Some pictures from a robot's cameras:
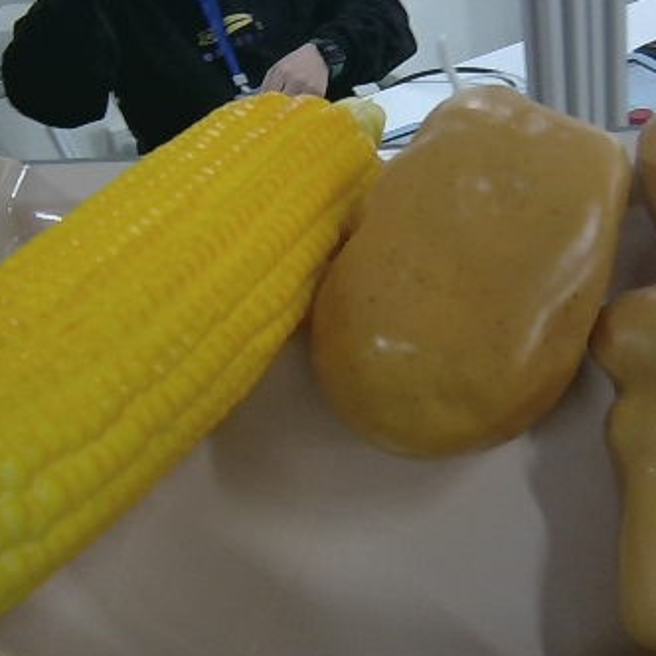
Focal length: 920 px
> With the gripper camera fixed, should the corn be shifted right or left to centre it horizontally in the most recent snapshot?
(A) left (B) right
B
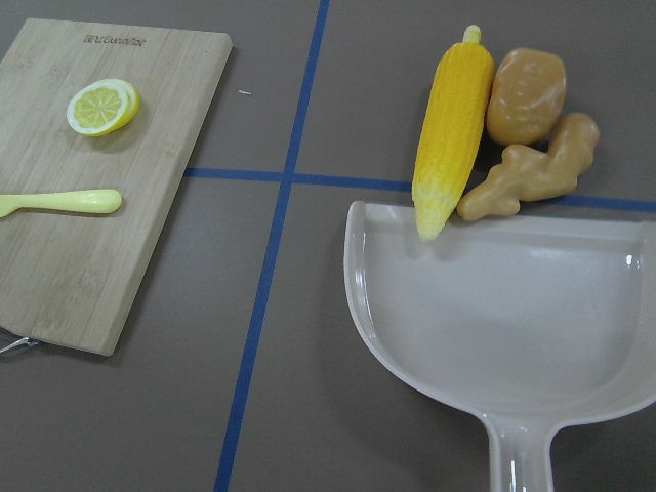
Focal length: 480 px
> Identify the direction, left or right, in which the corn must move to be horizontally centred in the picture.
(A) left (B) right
A
